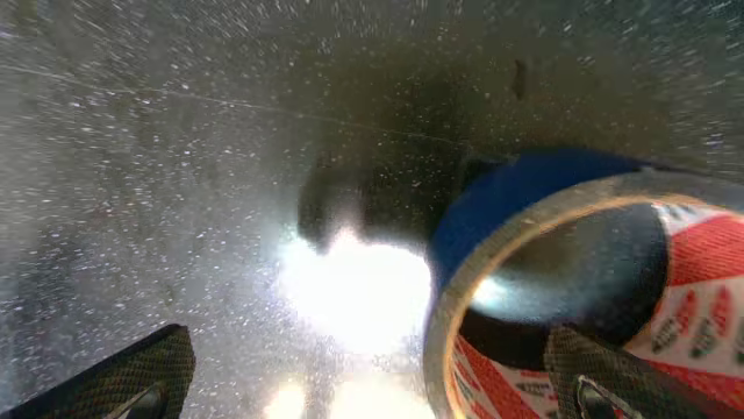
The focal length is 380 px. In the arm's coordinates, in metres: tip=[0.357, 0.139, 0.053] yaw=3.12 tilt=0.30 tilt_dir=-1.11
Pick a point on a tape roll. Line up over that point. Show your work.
Tape roll: at (489, 228)
Spot straight below the gripper: (389, 267)
Offset right in the image ≈ 0.027 m
Offset up in the image ≈ 0.030 m
Image right, in the arm's axes = (cos(yaw), sin(yaw)) = (cos(3.12), sin(3.12)) = (-1.000, 0.022)
Image up, in the arm's axes = (-sin(yaw), cos(yaw)) = (-0.022, -1.000)
Move = offset right × image right + offset up × image up = 0.027 × (-1.000, 0.022) + 0.030 × (-0.022, -1.000) = (-0.028, -0.029) m
Goal = tip + move = (0.357, 0.139) + (-0.028, -0.029) = (0.329, 0.110) m
Distance to move = √((-0.028)² + (-0.029)²) = 0.040 m
Already lined up (within 0.02 m)? 0.040 ≥ 0.02, so no
